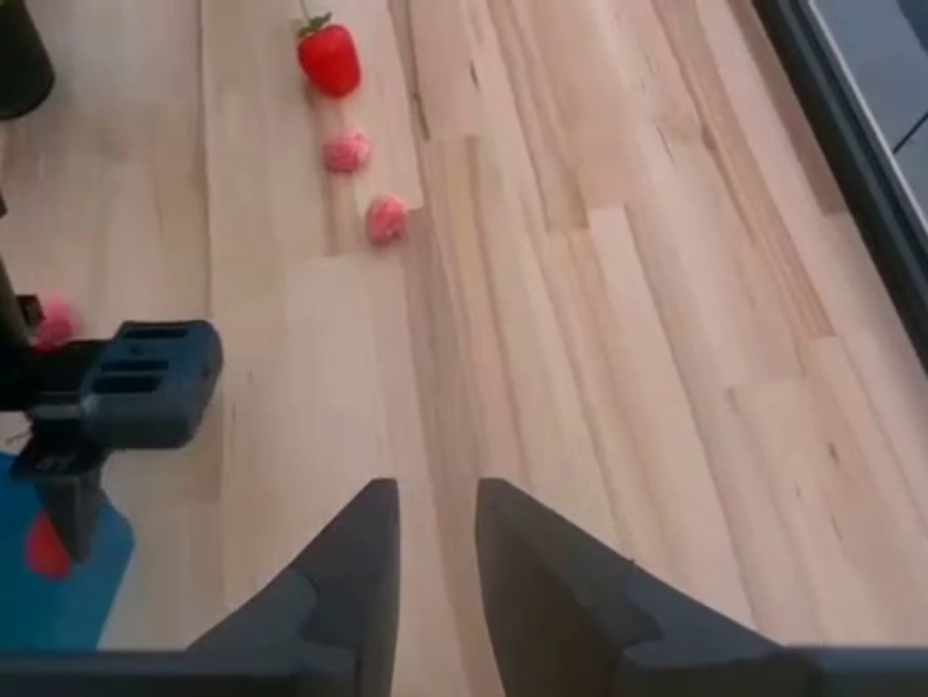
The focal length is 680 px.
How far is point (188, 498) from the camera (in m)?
0.366
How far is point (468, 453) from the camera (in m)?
0.366
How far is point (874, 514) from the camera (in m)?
0.344
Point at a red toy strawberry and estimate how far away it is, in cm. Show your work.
Position in the image: (329, 55)
Edge pixels: (299, 50), (356, 50)
Size in the image = 356 − 299 = 57 px
Physical size ≈ 3.7 cm
Distance = focal length × physical size / size in the image = 680 × 3.7 / 57 = 44.1 cm
